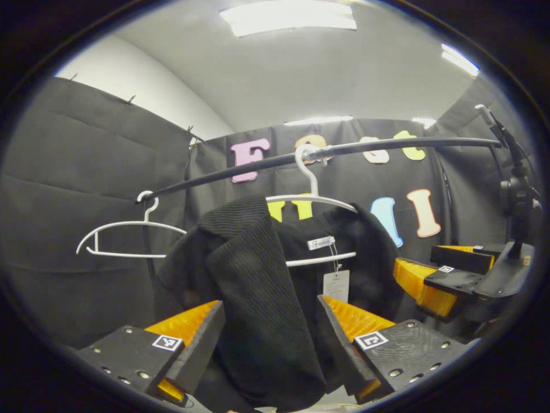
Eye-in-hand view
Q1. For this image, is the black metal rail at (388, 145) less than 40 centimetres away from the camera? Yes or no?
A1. Yes.

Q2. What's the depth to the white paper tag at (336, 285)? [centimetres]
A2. 28.3 centimetres.

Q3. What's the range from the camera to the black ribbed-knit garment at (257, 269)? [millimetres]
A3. 164 millimetres.

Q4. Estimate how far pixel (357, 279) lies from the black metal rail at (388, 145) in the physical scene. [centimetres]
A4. 26.9 centimetres.

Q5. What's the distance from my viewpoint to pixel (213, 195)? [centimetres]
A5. 117.6 centimetres.

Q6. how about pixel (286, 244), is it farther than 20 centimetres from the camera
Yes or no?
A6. Yes.

